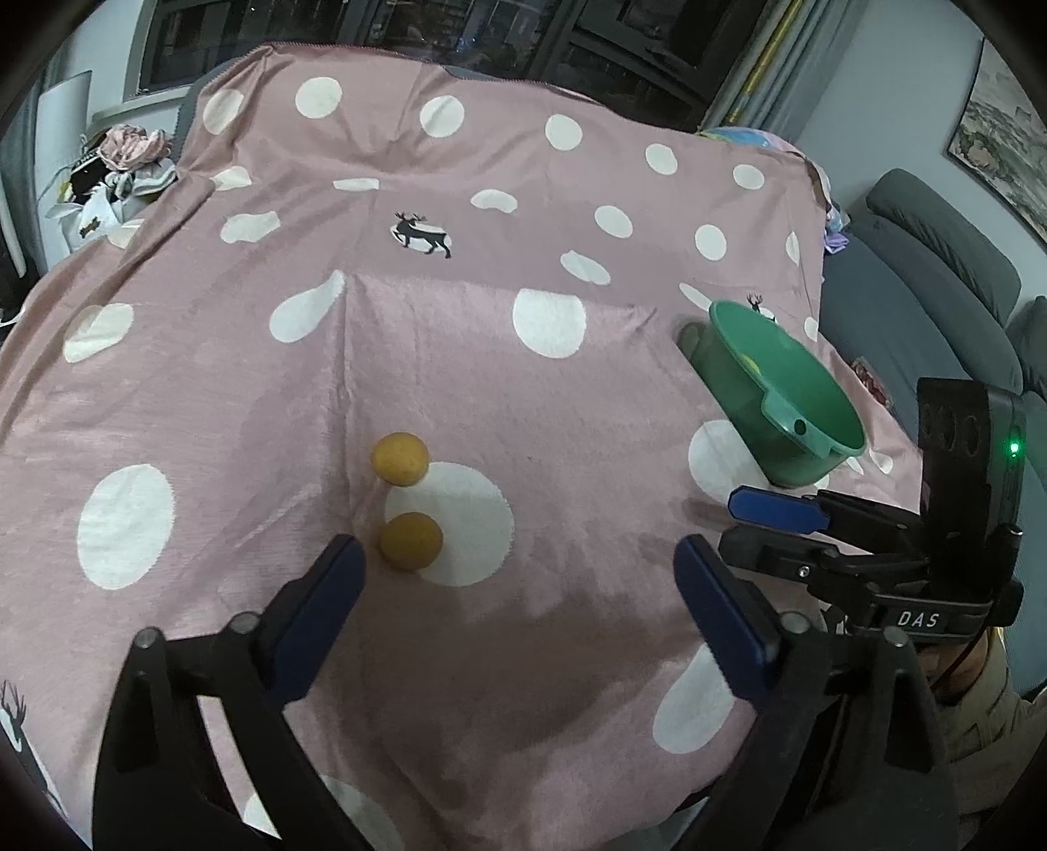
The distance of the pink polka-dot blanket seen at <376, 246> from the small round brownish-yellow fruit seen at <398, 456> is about 9.6 in.
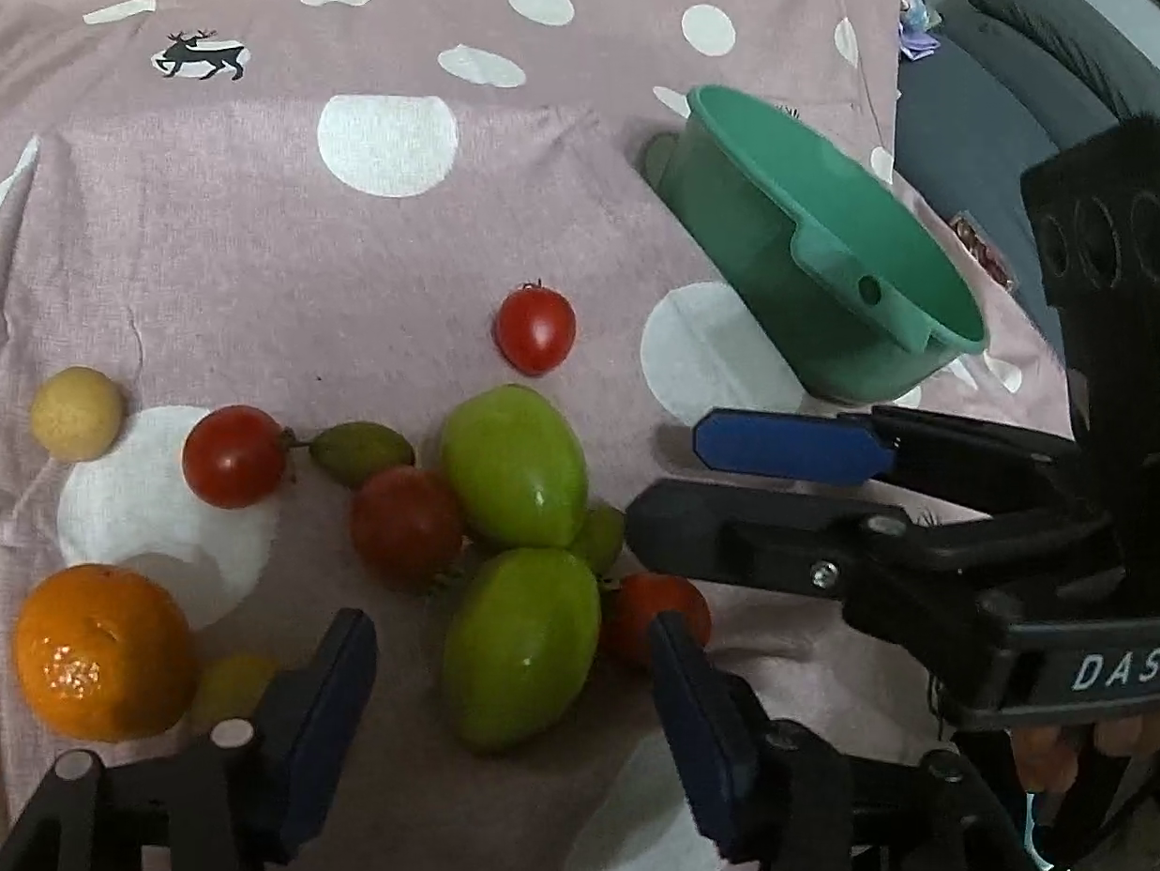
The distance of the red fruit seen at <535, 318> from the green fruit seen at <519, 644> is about 4.5 in.
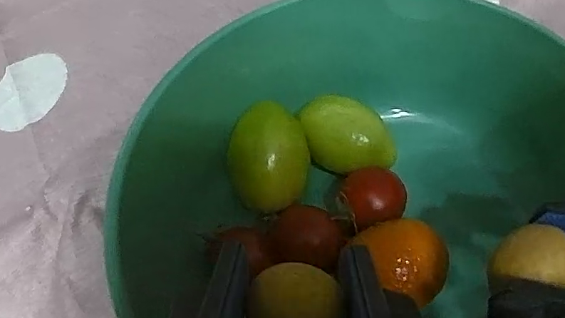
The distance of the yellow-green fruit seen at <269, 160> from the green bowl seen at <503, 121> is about 4.9 in.
